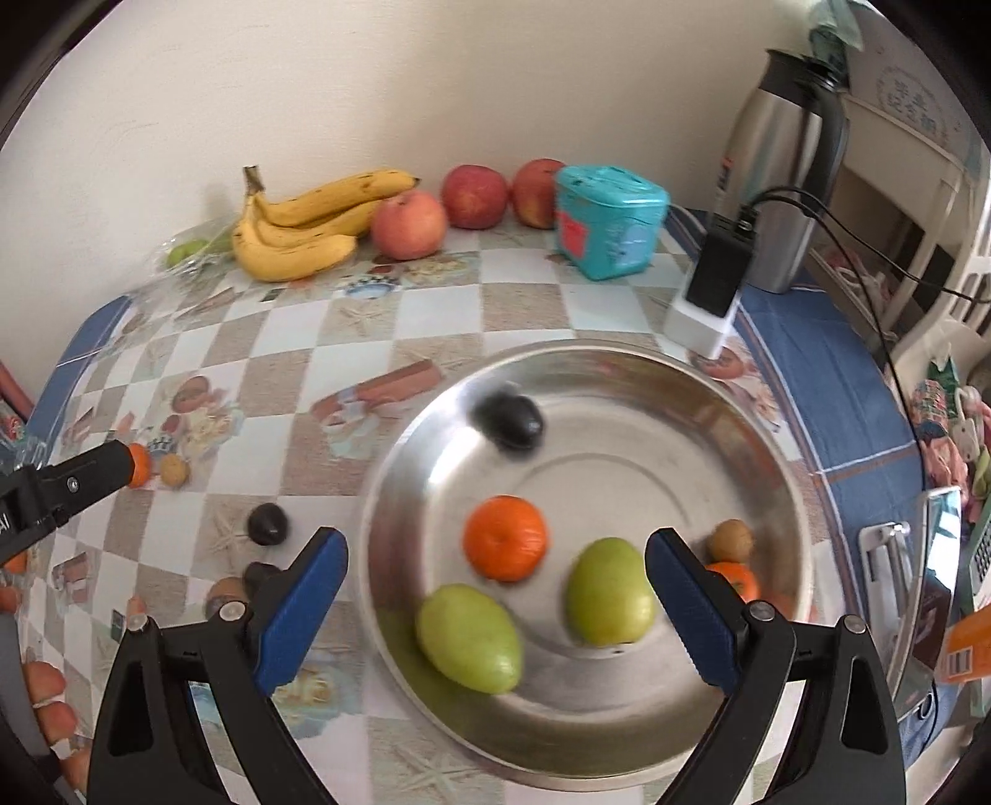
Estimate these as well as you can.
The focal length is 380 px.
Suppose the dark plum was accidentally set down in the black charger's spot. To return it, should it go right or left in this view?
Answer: left
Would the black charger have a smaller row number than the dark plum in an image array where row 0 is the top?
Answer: yes
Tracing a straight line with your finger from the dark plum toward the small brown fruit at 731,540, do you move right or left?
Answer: right
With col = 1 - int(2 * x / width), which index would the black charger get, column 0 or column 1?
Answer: column 0
